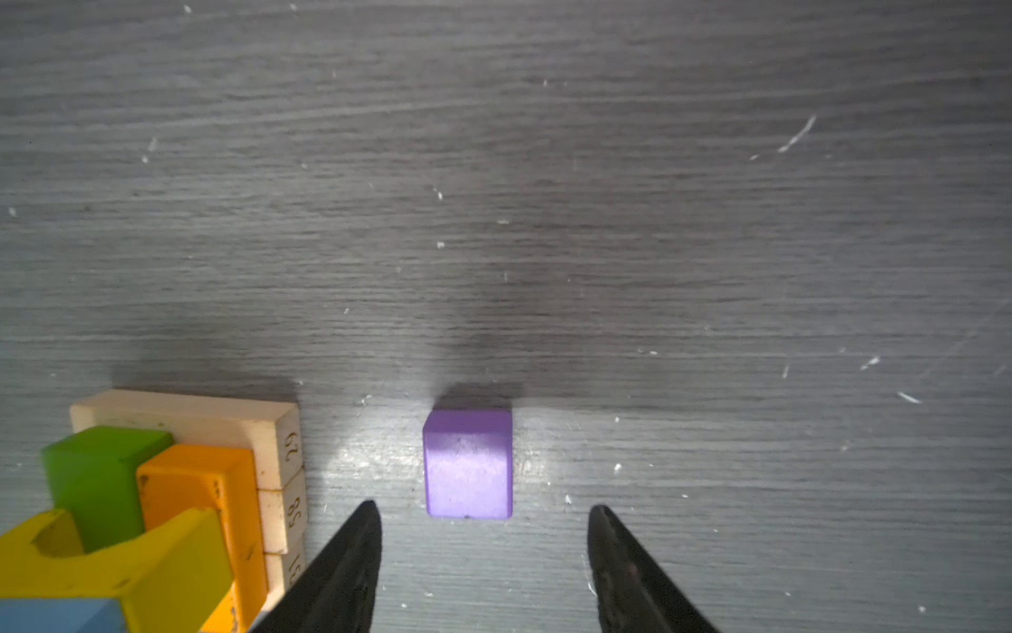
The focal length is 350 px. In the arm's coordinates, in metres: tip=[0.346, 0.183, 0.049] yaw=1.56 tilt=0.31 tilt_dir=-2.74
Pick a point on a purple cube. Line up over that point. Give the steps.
Purple cube: at (468, 466)
Spot straight below the gripper: (489, 472)
Offset right in the picture ≈ -0.007 m
Offset up in the picture ≈ 0.002 m
Picture right, in the arm's axes = (cos(yaw), sin(yaw)) = (cos(1.56), sin(1.56)) = (0.011, 1.000)
Picture up, in the arm's axes = (-sin(yaw), cos(yaw)) = (-1.000, 0.011)
Move = offset right × picture right + offset up × picture up = -0.007 × (0.011, 1.000) + 0.002 × (-1.000, 0.011) = (-0.002, -0.007) m
New position = tip + move = (0.346, 0.183) + (-0.002, -0.007) = (0.344, 0.176) m
Length of the move = √((-0.002)² + (-0.007)²) = 0.007 m
Lined up before moving (within 0.02 m)? 0.007 < 0.02, so yes
